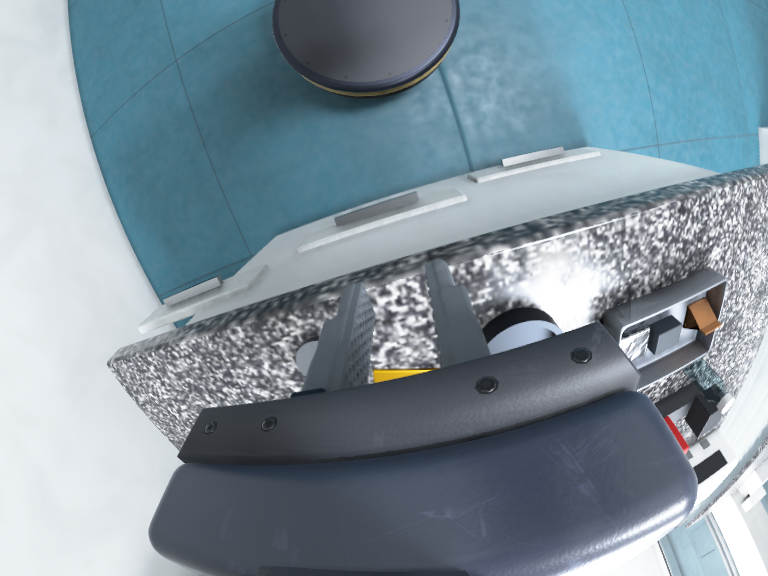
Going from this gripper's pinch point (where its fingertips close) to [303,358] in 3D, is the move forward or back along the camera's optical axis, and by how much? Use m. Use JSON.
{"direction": "forward", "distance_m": 0.219}

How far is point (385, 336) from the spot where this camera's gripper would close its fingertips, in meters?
0.219

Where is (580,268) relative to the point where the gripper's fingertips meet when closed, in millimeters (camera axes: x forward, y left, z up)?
(164, -223, 24)

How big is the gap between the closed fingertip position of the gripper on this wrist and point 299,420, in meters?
0.099

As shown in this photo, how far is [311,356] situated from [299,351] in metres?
0.016

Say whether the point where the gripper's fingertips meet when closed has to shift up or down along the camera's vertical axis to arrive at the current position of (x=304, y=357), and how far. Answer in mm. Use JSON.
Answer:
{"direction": "down", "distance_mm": 85}

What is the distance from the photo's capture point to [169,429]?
500 mm

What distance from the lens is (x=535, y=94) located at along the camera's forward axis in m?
0.971

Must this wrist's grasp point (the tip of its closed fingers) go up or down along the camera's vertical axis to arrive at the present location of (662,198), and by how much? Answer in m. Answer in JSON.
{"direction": "up", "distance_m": 0.116}

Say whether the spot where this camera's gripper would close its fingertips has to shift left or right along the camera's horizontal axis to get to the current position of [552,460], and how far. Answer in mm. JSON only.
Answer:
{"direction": "right", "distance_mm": 18}

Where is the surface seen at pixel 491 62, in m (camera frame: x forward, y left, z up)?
(0.929, -0.406, 0.851)

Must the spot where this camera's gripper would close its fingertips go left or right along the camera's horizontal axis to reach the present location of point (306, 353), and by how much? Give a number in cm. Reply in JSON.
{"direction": "left", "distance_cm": 10.2}

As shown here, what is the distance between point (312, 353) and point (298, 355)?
0.063 ft

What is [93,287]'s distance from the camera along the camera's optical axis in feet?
3.343

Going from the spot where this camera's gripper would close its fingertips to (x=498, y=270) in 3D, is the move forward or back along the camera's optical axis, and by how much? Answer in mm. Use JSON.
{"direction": "forward", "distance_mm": 170}

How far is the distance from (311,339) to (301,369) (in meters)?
0.049

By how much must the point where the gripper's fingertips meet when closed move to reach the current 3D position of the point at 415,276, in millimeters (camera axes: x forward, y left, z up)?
(177, -26, 13)

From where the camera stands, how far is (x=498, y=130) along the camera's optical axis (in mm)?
1051

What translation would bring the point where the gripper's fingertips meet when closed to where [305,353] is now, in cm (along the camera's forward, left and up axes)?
(21.5, 10.3, -7.9)

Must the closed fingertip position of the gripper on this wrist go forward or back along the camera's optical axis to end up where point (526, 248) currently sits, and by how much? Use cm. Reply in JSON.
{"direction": "forward", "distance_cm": 15.7}
